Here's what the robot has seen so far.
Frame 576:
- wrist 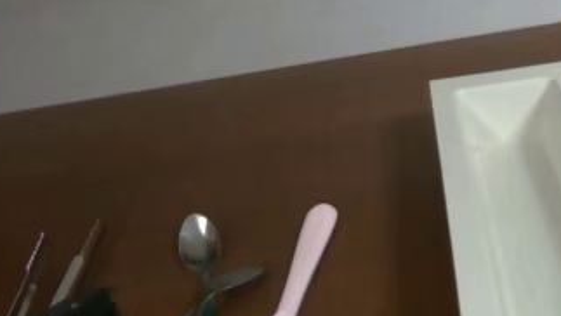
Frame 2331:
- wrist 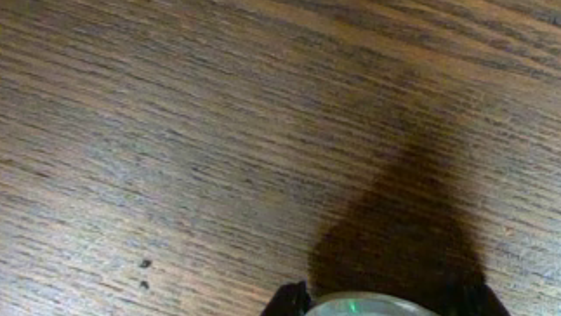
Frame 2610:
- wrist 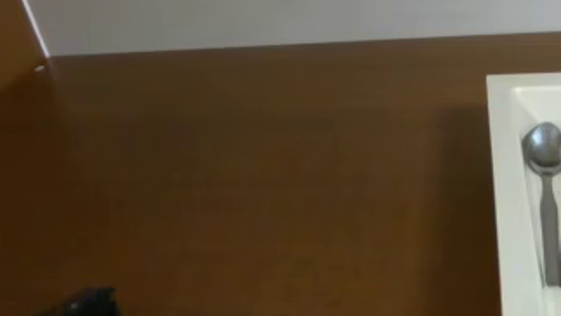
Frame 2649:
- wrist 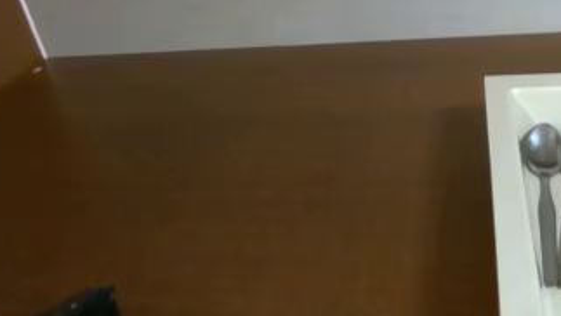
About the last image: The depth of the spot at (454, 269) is 31.9 centimetres.
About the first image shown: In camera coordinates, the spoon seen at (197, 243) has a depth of 39.1 centimetres.
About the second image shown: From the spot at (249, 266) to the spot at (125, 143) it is 3.0 centimetres.
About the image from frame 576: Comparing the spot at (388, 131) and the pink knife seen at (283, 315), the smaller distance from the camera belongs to the pink knife seen at (283, 315).
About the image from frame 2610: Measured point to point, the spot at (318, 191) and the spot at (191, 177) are 10.9 centimetres apart.
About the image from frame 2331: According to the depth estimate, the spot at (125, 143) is 10.0 centimetres from the camera.
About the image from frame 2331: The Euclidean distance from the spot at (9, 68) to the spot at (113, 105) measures 1.8 centimetres.
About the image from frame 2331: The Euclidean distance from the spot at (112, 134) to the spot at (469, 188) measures 5.9 centimetres.
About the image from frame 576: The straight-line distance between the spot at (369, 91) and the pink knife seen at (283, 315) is 26.5 centimetres.
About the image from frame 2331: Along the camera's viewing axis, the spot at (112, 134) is 9.9 centimetres out.
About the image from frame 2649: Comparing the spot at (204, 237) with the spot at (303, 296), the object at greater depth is the spot at (204, 237).
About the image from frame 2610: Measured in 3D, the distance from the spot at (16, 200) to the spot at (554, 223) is 40.4 centimetres.
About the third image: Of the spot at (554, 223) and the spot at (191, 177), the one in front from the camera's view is the spot at (554, 223).
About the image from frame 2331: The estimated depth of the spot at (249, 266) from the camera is 10.6 centimetres.
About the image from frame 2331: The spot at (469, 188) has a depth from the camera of 8.5 centimetres.
